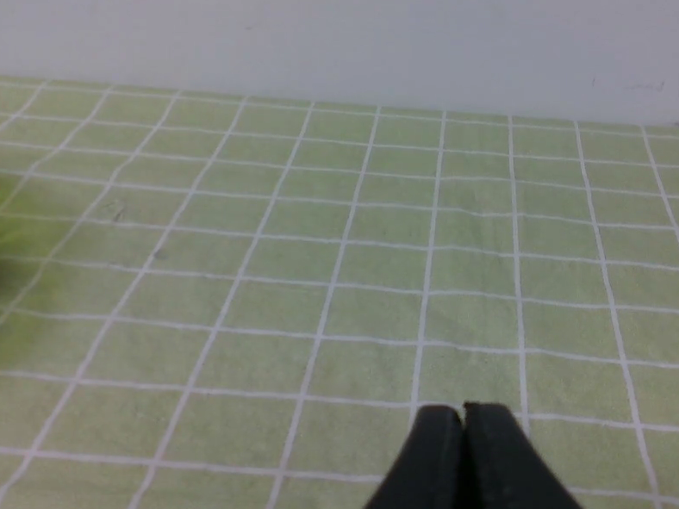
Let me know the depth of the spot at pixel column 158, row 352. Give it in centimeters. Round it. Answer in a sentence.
From the viewpoint of this photo, the spot at pixel column 158, row 352 is 35 centimeters away.
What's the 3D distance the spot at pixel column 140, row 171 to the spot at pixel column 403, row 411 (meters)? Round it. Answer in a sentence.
The estimated distance from the spot at pixel column 403, row 411 to the spot at pixel column 140, row 171 is 0.25 meters.
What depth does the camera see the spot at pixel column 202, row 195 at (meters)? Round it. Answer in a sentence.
From the viewpoint of this photo, the spot at pixel column 202, row 195 is 0.46 meters away.
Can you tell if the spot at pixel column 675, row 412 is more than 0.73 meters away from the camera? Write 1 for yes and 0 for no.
0
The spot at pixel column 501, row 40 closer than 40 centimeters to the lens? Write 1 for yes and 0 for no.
0
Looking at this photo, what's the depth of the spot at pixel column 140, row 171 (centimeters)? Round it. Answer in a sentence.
The camera sees the spot at pixel column 140, row 171 at a depth of 48 centimeters.
